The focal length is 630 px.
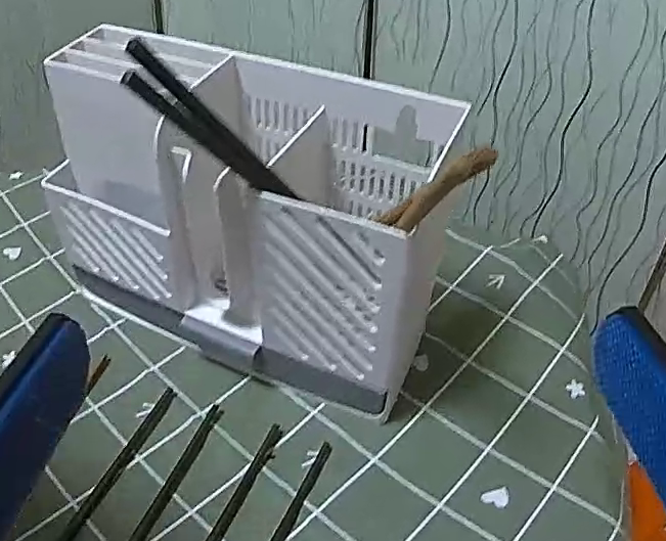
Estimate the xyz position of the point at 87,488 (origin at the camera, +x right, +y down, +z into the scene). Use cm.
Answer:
(-14.4, 13.6, 34.1)

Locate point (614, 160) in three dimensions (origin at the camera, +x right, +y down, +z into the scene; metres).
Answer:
(0.325, -0.117, 0.667)

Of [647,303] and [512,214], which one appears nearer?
[647,303]

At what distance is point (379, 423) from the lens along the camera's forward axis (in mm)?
388

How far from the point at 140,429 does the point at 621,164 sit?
579mm

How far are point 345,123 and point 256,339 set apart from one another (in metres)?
0.14

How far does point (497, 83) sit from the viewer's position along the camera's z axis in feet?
2.34

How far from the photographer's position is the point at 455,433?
0.38m

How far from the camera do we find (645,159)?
2.103 feet

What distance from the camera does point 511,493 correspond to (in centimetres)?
35.1

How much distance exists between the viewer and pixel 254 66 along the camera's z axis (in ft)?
1.12

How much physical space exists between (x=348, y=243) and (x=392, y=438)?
0.15 m

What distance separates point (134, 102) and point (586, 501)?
1.150ft

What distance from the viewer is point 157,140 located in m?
0.30

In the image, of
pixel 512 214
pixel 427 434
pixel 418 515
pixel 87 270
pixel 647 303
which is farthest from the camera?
pixel 512 214

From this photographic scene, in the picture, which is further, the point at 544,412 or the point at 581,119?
the point at 581,119

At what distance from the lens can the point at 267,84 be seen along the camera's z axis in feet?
1.13

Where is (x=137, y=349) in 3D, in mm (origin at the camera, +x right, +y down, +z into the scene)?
(-134, 58, 420)

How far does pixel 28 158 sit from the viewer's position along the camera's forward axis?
974 mm

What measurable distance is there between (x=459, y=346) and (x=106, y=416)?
241 millimetres

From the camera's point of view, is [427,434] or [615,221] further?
[615,221]

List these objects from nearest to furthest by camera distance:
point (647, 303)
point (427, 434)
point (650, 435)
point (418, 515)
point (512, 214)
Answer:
point (650, 435)
point (418, 515)
point (427, 434)
point (647, 303)
point (512, 214)

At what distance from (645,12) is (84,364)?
63.4 cm
